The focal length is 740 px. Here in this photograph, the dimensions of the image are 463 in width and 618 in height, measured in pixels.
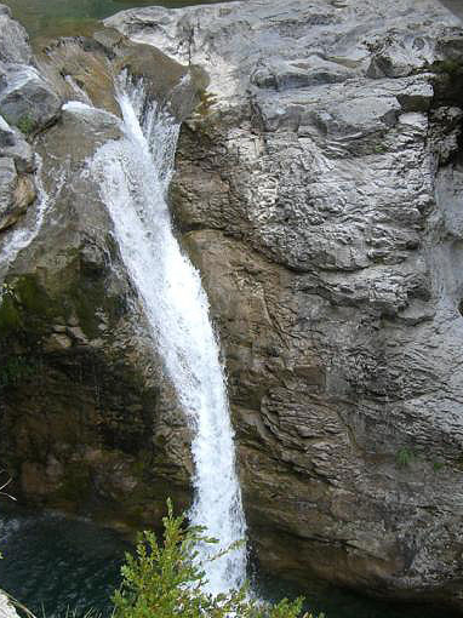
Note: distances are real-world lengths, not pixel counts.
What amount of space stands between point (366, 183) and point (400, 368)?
2.27 meters

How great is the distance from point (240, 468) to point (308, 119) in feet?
14.4

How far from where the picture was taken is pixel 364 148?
9.05 metres

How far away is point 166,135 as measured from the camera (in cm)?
1032

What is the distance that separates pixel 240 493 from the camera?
8.14 metres

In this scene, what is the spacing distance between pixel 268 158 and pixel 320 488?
4.02 m

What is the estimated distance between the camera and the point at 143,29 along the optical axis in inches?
484

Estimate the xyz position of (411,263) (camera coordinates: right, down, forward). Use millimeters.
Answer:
(2059, -521, 8477)

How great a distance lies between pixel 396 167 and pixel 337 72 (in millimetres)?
2025

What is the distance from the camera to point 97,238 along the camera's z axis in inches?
333

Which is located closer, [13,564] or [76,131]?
[13,564]

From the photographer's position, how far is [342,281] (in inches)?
332

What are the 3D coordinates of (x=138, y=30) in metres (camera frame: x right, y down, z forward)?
(-1.56, -4.66, 12.31)

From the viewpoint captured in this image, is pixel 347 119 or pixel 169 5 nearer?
pixel 347 119

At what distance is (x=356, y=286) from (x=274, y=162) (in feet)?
6.42

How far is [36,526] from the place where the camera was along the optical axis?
26.6 feet

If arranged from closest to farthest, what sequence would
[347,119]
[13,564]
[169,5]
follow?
1. [13,564]
2. [347,119]
3. [169,5]

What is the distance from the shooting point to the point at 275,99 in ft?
31.6

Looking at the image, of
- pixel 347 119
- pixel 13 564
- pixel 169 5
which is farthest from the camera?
pixel 169 5

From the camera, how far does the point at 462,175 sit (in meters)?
9.55

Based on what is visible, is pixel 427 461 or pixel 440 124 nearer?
pixel 427 461

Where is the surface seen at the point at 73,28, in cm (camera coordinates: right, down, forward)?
(-267, -473, 1238)

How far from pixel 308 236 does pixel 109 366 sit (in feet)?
8.93
